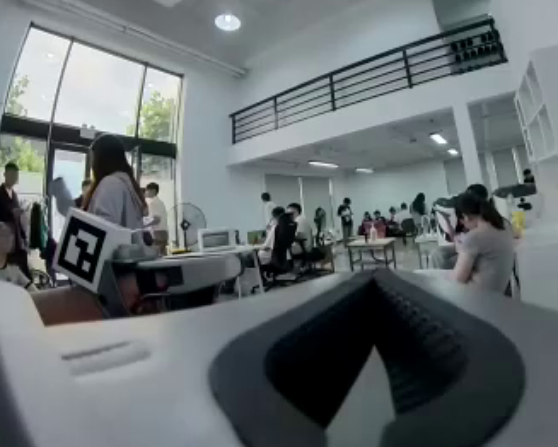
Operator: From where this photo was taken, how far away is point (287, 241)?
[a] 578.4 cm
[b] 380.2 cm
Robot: b
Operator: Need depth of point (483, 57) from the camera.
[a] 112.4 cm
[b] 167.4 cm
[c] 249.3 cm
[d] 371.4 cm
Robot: c
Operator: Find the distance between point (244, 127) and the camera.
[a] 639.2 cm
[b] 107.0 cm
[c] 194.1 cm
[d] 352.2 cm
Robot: a
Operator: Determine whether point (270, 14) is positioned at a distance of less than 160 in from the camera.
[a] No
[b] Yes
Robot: a
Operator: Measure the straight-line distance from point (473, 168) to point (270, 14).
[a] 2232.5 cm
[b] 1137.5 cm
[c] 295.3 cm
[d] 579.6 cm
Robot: d
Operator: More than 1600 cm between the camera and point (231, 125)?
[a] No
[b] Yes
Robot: a
